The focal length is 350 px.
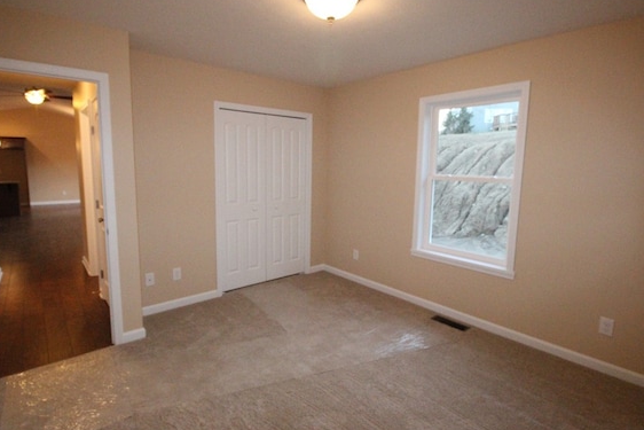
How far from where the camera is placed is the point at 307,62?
3.32 meters

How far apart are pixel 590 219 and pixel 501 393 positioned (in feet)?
4.54

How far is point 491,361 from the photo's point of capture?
8.73 feet

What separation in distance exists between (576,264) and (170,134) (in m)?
3.58

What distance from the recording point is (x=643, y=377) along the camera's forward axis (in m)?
2.41

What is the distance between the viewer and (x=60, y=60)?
231 cm

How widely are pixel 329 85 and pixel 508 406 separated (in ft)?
12.1

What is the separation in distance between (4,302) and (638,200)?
560 cm

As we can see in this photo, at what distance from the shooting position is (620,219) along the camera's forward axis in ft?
7.96

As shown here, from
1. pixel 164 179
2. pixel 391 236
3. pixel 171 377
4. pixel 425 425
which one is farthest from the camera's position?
pixel 391 236

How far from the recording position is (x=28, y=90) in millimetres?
4492

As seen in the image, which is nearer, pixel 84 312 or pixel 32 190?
pixel 84 312

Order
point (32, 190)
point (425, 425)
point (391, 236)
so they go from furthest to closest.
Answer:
point (32, 190)
point (391, 236)
point (425, 425)

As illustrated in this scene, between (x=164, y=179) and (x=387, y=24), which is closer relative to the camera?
(x=387, y=24)

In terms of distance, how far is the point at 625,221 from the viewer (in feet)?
7.91

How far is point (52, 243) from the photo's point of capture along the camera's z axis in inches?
240

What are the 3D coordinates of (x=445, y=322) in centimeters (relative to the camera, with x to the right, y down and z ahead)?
(115, 100, 329)

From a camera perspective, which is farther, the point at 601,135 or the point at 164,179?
the point at 164,179

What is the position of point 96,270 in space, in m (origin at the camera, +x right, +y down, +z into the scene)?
(-2.85, 0.69, 4.35)

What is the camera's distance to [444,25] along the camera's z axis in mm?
2433

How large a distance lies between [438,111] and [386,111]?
560 mm

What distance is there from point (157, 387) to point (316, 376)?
1047 millimetres

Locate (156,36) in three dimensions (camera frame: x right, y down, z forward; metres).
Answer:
(-1.28, -1.38, 2.64)
